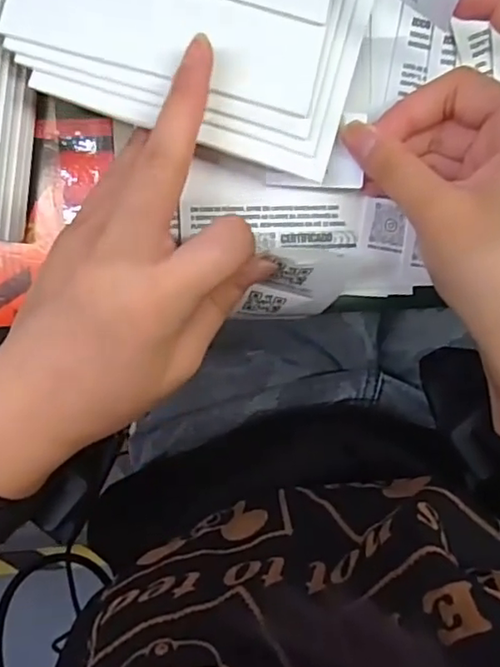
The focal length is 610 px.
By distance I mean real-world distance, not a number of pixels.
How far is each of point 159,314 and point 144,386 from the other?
0.029m

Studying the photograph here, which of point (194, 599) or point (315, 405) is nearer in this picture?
point (194, 599)

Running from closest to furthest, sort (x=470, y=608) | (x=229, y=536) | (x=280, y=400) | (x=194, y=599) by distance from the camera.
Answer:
(x=470, y=608) < (x=194, y=599) < (x=229, y=536) < (x=280, y=400)

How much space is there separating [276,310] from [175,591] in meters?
0.116

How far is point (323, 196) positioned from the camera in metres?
0.255

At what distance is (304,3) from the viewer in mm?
221

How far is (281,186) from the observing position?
0.821 feet

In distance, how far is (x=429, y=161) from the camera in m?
0.242

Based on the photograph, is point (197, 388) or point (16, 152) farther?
point (197, 388)

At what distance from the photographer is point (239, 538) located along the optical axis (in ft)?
0.869

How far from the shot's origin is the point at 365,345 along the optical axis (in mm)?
443

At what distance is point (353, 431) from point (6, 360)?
0.173 m

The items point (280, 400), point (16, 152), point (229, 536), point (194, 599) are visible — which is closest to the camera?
point (194, 599)

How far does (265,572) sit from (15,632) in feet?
0.700

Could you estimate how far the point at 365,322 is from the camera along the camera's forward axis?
0.441 m

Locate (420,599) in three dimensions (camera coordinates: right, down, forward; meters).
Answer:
(0.053, 0.083, 0.189)

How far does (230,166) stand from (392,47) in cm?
8.4

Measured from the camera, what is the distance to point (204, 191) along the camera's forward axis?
0.804ft

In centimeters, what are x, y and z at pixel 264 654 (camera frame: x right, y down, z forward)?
(0.5, 10.2, 19.4)

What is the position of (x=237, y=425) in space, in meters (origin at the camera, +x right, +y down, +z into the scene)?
(-0.008, 0.061, 0.401)

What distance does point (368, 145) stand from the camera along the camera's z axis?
0.227 metres

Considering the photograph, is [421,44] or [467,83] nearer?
[467,83]

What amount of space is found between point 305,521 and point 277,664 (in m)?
0.075
